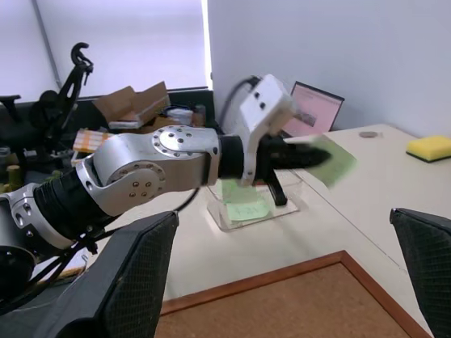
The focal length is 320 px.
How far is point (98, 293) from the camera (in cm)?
6.0
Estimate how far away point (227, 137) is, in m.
0.324
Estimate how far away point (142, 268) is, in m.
0.074
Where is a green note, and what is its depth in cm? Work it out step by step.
Pixel: (330, 171)
Opposite edges: (315, 176), (339, 146)
Size in pixels = √((339 − 315)² + (176 − 146)²) = 38 px
Physical size ≈ 4.8 cm
Distance from the camera = focal length × physical size / size in pixels = 320 × 4.8 / 38 = 40.4 cm
